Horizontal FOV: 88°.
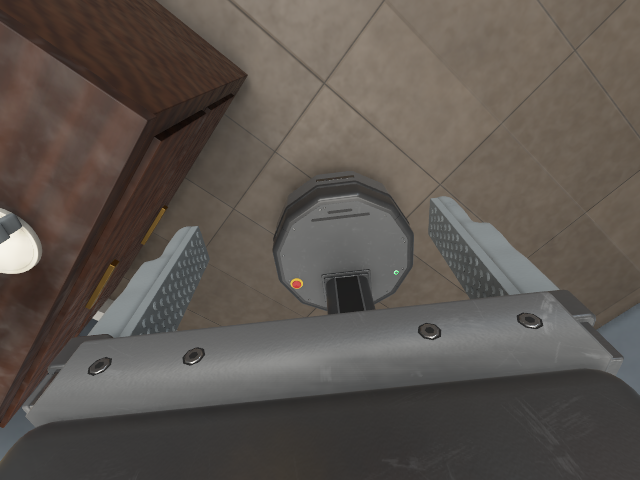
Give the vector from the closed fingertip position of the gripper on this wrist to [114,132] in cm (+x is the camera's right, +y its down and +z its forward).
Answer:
(-24.1, -12.2, 22.9)

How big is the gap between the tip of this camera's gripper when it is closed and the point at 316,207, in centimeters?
93.5

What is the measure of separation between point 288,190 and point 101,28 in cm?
84.0

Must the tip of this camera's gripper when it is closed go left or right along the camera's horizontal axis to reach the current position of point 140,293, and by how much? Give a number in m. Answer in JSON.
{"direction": "left", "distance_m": 0.060}

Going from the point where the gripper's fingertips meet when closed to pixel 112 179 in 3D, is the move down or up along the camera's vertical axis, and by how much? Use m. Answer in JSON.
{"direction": "up", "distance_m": 0.072}

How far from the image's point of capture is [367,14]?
1050 mm

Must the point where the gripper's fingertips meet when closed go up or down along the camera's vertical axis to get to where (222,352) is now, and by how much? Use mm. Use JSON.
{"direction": "down", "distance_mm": 29}

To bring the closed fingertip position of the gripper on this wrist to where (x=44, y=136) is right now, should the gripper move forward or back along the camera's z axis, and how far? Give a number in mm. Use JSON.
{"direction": "forward", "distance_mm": 229}

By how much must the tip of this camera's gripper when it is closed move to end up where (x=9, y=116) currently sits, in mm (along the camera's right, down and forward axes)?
(-354, -137, 216)

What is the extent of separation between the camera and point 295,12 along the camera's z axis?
3.417ft

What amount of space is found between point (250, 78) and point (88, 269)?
817 mm

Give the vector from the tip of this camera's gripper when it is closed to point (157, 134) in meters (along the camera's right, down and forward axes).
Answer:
(-0.250, -0.159, 0.352)

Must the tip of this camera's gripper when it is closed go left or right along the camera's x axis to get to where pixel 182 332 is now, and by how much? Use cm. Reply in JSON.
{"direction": "left", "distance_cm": 3.0}

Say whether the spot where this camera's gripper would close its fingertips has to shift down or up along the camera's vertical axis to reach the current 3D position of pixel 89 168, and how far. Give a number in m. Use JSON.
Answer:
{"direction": "up", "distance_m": 0.084}

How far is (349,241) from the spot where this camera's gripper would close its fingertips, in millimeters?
1002

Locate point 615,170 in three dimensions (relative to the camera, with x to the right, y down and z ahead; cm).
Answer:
(119.0, -28.0, 133.5)

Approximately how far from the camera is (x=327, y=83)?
1145 mm

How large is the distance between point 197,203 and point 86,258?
0.783 m

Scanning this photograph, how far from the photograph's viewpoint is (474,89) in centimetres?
116.9

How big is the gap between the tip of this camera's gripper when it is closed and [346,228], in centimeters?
97.6
